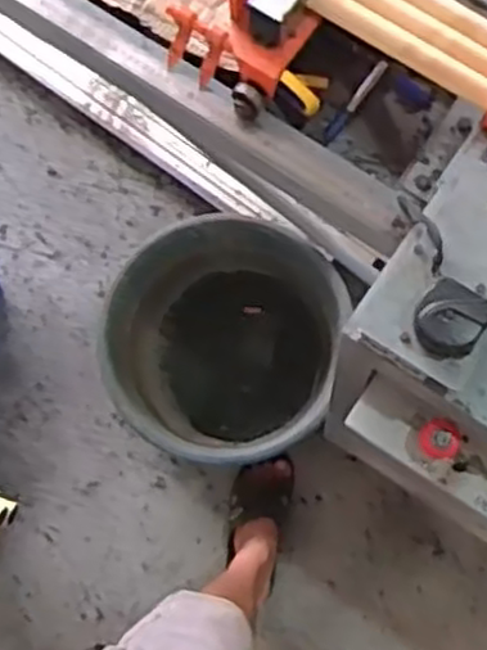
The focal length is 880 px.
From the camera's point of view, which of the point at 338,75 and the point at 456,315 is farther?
the point at 338,75

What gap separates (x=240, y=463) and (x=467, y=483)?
0.665 metres

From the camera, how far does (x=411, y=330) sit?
30.72 inches

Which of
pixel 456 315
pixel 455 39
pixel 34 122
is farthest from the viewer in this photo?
pixel 34 122

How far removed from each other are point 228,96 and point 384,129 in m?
0.179

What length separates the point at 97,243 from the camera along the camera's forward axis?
1649mm

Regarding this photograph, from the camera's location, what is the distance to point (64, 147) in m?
1.743

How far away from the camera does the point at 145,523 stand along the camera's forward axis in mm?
1506

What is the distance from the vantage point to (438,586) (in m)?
1.429

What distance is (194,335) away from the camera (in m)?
1.573

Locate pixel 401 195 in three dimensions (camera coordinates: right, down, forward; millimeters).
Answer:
(164, -132, 908)

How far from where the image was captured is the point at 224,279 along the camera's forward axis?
155.0cm

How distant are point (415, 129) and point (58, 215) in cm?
88.5

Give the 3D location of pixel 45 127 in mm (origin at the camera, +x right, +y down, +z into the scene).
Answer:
(-379, -377, 1746)

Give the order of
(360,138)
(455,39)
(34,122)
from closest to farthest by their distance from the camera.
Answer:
(455,39) < (360,138) < (34,122)

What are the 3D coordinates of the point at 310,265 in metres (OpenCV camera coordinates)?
(0.117, -0.102, 1.522)

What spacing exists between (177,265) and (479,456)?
78.0 centimetres

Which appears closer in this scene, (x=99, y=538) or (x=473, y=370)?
(x=473, y=370)

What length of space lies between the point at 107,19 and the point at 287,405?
2.539 feet

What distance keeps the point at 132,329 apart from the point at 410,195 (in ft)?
2.349

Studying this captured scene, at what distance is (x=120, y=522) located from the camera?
150.9 cm

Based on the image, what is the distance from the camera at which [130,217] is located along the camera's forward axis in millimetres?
1669

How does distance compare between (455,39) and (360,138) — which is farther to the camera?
(360,138)
